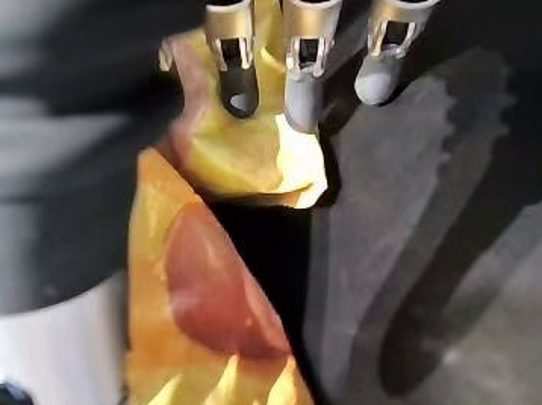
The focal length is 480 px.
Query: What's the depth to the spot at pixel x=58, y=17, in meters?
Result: Close to 0.046 m.
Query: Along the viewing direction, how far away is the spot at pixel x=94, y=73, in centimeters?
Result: Maybe 5.2 cm.
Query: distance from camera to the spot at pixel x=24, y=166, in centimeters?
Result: It's 5.3 cm away.
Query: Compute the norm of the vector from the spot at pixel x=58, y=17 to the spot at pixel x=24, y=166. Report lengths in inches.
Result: Roughly 0.7 in in a straight line.
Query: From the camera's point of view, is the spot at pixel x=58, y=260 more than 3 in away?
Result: No
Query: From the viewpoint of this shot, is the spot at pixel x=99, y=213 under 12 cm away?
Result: Yes
